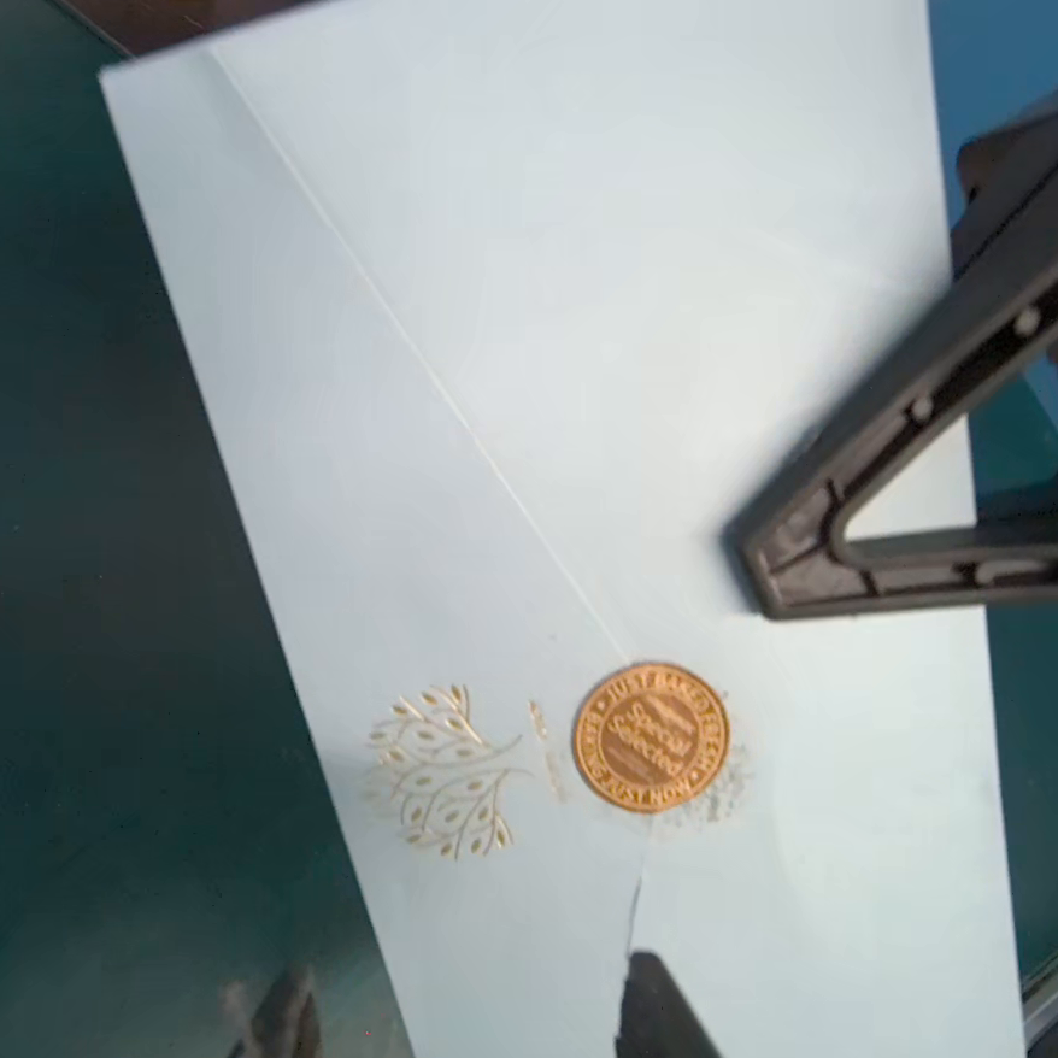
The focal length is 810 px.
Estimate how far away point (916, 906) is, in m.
0.140
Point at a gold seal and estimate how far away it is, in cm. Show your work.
Pixel: (651, 728)
Endpoints: (578, 761), (725, 712)
Size in pixels = sqrt((725 - 578)**2 + (761 - 712)**2) = 155 px
Actual size ~ 2.5 cm
Depth = focal length * actual size / size in pixels = 810 * 2.5 / 155 = 13.1 cm
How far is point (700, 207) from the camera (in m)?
0.111
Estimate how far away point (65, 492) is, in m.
0.291
